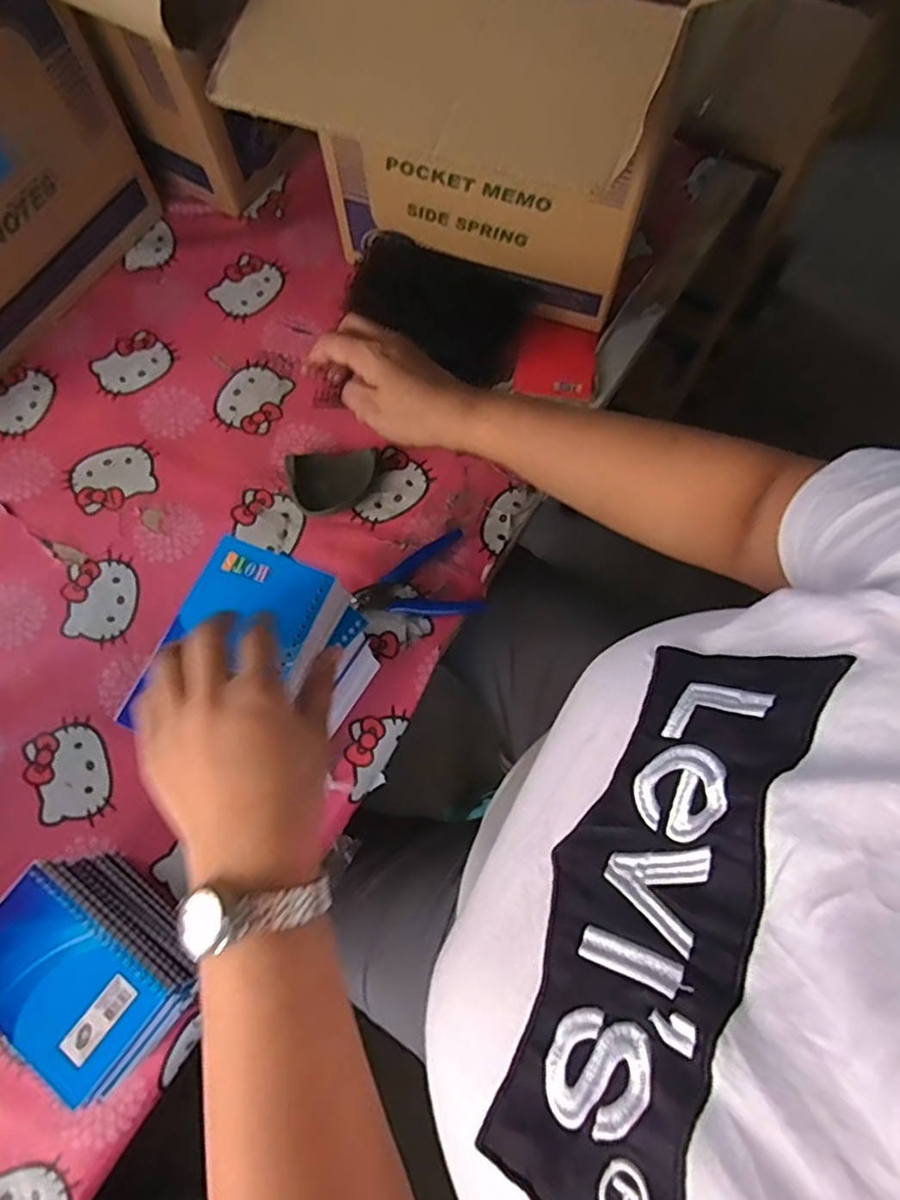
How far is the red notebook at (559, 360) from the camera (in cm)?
67.5
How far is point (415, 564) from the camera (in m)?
0.596
